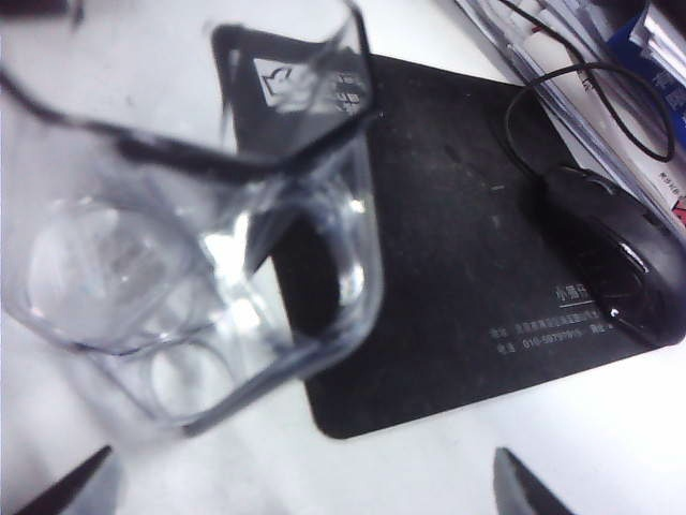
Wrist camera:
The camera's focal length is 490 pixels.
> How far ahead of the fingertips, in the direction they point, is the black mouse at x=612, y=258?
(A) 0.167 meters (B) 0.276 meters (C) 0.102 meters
(A) 0.167 meters
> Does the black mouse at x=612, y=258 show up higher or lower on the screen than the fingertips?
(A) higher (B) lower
(A) higher
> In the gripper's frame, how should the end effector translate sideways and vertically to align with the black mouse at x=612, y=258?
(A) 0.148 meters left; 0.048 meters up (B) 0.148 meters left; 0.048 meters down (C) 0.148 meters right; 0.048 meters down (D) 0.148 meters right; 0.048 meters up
(C) 0.148 meters right; 0.048 meters down
